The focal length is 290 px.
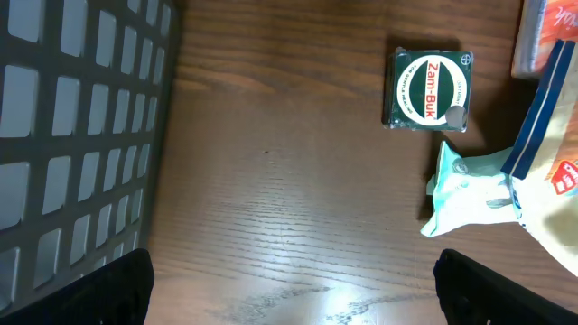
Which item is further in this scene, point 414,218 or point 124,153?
point 414,218

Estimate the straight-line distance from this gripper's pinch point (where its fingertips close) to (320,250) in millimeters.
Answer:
192

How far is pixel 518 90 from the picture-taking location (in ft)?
0.827

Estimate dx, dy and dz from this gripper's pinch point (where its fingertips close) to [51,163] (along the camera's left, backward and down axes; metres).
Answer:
(0.106, -0.035, -0.033)

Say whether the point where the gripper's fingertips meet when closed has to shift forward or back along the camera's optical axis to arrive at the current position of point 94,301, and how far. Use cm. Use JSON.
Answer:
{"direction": "back", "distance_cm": 2.3}

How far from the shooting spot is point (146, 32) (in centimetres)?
20.0

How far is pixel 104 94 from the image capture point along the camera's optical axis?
0.162 m

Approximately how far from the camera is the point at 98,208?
0.176 metres

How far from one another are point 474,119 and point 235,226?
0.238 metres

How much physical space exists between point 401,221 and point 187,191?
0.667 feet

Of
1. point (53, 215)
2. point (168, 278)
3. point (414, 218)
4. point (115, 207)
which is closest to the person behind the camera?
point (53, 215)

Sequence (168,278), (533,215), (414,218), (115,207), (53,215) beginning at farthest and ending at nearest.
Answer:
(168,278), (414,218), (533,215), (115,207), (53,215)

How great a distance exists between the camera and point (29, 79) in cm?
11.1

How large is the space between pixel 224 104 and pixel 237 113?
1.4 centimetres

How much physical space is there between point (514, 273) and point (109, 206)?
0.344 meters

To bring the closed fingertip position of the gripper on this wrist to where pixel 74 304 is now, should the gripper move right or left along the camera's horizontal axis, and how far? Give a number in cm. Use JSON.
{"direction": "left", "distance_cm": 4.9}

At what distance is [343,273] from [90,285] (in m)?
0.242

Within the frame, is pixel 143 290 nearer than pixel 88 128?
Yes

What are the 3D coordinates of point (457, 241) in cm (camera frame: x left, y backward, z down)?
(-15.5, -27.0, 7.3)

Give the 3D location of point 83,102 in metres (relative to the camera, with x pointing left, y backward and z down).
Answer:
(0.103, -0.144, -0.030)

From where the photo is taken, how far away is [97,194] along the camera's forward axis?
174mm

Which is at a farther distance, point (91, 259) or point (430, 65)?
point (430, 65)

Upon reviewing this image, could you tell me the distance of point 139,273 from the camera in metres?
0.091

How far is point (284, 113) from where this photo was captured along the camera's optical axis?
266 mm

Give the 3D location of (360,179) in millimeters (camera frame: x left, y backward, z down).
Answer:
(-64, -269, 15)

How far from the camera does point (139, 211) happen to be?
245 mm

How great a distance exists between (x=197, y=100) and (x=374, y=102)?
0.161 meters
